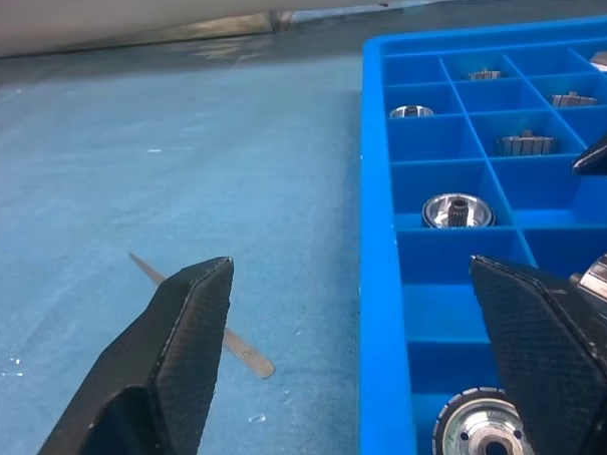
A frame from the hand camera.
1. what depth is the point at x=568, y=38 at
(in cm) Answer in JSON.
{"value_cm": 31.1}
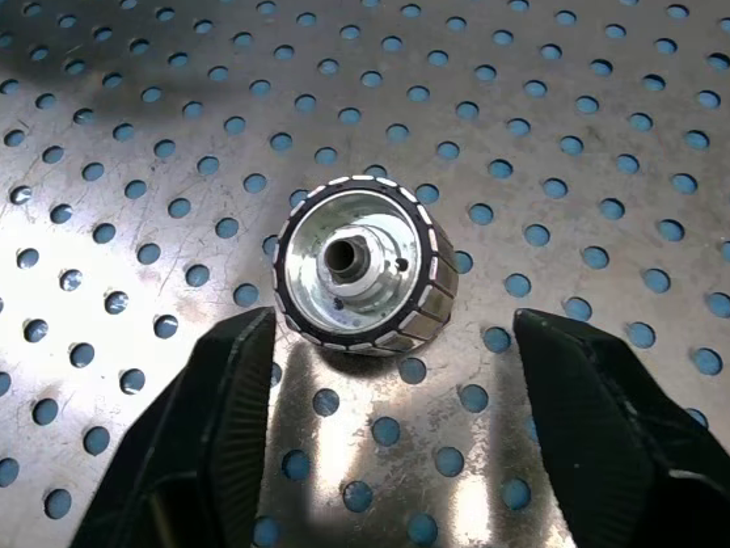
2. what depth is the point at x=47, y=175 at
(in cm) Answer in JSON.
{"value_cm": 15.3}
